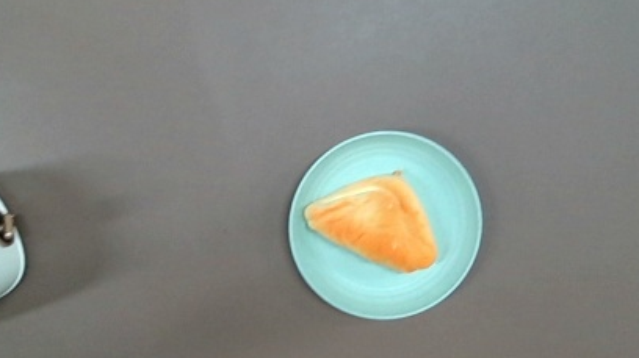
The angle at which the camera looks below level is 83°.
